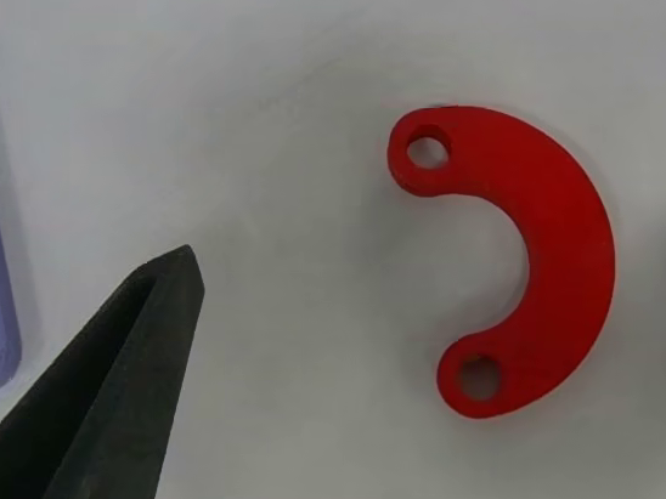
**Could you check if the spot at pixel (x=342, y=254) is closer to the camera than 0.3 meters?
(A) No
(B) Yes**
(B) Yes

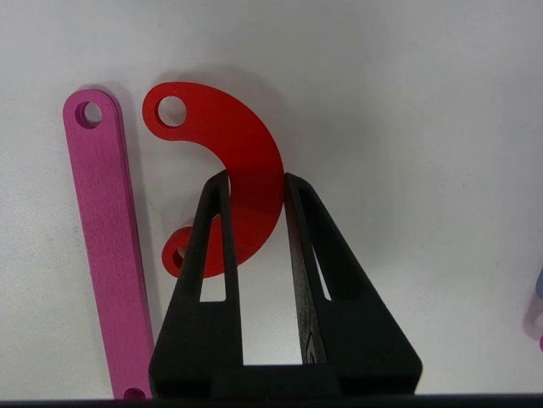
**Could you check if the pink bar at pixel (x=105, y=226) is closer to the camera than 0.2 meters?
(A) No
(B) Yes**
(B) Yes

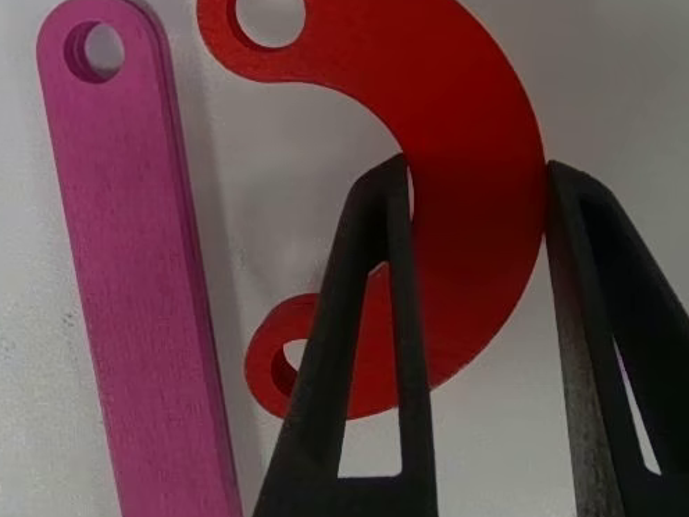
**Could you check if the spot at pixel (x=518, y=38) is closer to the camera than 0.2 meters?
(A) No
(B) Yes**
(B) Yes

